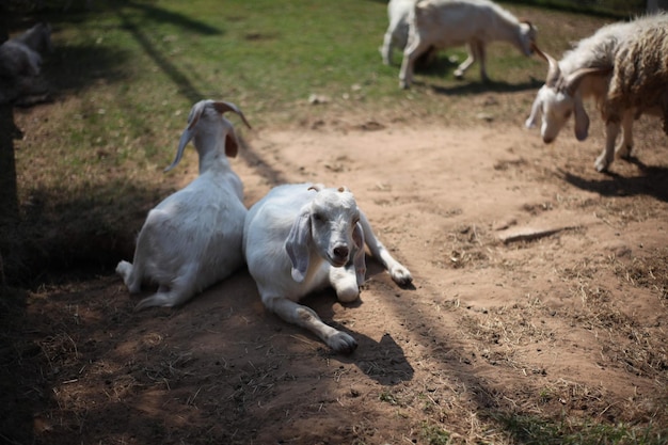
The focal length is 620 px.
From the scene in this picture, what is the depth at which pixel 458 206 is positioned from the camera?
16.9 feet

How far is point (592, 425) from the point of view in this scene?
9.37 feet

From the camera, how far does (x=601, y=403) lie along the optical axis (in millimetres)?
2996

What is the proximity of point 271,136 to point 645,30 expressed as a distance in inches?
150

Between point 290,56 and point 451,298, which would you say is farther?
point 290,56

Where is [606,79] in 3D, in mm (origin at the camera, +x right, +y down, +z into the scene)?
(2596, -1361, 5871)

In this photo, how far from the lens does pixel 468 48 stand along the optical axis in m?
9.49

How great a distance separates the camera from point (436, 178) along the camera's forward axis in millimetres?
5680

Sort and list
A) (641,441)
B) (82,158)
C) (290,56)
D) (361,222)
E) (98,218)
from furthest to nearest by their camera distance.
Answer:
(290,56) > (82,158) > (98,218) > (361,222) > (641,441)

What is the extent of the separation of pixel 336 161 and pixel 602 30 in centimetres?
289

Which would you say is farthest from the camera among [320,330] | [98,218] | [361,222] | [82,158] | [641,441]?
[82,158]

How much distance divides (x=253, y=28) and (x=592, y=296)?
8.70 metres

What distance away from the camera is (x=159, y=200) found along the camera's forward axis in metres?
5.49

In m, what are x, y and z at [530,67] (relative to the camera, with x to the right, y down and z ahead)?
(2.97, -2.33, 9.29)

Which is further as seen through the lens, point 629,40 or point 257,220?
point 629,40

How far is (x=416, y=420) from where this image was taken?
2.92 meters

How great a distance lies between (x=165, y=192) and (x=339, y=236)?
2855mm

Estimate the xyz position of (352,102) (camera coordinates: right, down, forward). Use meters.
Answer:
(0.24, -1.51, 7.81)

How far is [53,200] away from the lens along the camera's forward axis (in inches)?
220

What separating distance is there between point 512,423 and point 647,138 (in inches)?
196

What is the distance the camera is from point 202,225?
4.29 meters

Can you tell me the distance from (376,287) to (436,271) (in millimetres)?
497

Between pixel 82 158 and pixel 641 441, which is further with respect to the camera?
pixel 82 158
